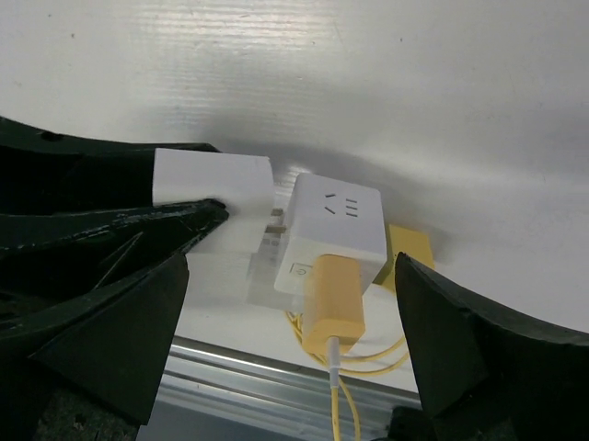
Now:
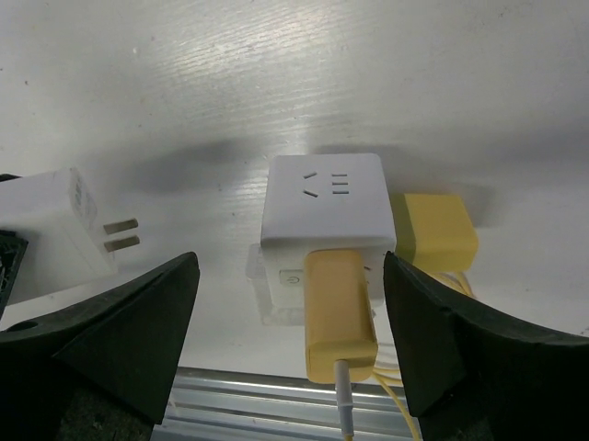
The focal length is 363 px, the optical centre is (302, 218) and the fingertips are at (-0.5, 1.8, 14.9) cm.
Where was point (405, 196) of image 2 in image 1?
[389, 226]
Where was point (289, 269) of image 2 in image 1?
[301, 263]
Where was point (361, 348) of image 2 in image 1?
[352, 330]
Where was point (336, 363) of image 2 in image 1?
[330, 338]
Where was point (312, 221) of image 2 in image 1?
[330, 232]
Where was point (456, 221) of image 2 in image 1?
[424, 254]
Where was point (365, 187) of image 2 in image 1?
[369, 215]
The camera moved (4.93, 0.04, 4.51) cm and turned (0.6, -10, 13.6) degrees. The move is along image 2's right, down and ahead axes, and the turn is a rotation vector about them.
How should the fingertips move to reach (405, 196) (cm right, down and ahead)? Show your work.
Match in image 1: (389, 226)
Lens distortion: small
Without the rotation = (389, 226) rotated by (-0.6, 10, -13.6) degrees = (459, 201)
Shift in x = 459 − 405 = 54 px
Pixels from centre = 459 − 302 = 157 px
Depth = (focal length × move right − pixels from centre × move ahead) ÷ shift = (363 × 4.93 − 157 × 4.51) ÷ 54 = (1789.59 − 708.07) ÷ 54 = 1081.52 ÷ 54 = 20.0 cm
Right of the camera = (x − centre x) × depth ÷ focal length = (405 − 302) × 20.0 ÷ 363 = 5.7 cm
Down from the camera = (y − centre y) × depth ÷ focal length = (196 − 218) × 20.0 ÷ 363 = -1.2 cm
From the fingertips = (right, down, depth) − fingertips = (5.7, -1.2, 20.0) − (-0.5, 1.8, 14.9) = (6.2, -3.0, 5.1) cm
Would closing now pinch that exact spot? no
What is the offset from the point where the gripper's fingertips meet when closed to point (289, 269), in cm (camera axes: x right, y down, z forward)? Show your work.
Match in image 1: (301, 263)
Lens distortion: small
Without the rotation = (301, 263) rotated by (-0.6, 10, -13.6) degrees = (376, 259)
Shift in x = 376 − 289 = 87 px
Pixels from centre = 376 − 302 = 74 px
Depth = (focal length × move right − pixels from centre × move ahead) ÷ shift = (363 × 4.93 − 74 × 4.51) ÷ 87 = (1789.59 − 333.74) ÷ 87 = 1455.85 ÷ 87 = 16.7 cm
Right of the camera = (x − centre x) × depth ÷ focal length = (289 − 302) × 16.7 ÷ 363 = -0.6 cm
Down from the camera = (y − centre y) × depth ÷ focal length = (269 − 218) × 16.7 ÷ 363 = 2.3 cm
From the fingertips = (right, down, depth) − fingertips = (-0.6, 2.3, 16.7) − (-0.5, 1.8, 14.9) = (-0.1, 0.5, 1.8) cm
Would closing now pinch that exact spot? maybe
